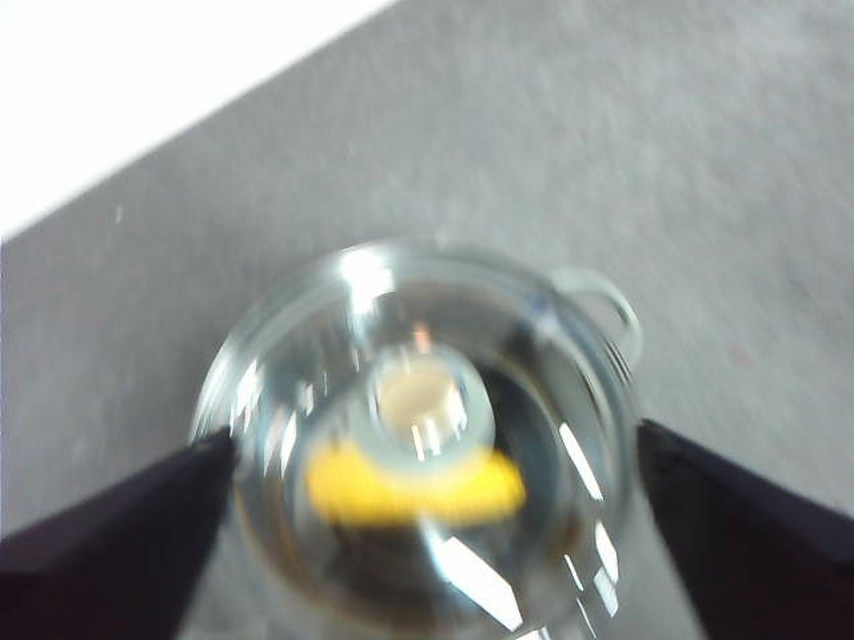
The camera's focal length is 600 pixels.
Q: Along the approach axis, how far is the lid at (424, 407) ahead of the jaws?
1. 9.6 centimetres 2. 14.7 centimetres
A: 2
Q: Relative to my fingertips, how far to the side is the lid at (424, 407)?
A: Left: 0.6 centimetres.
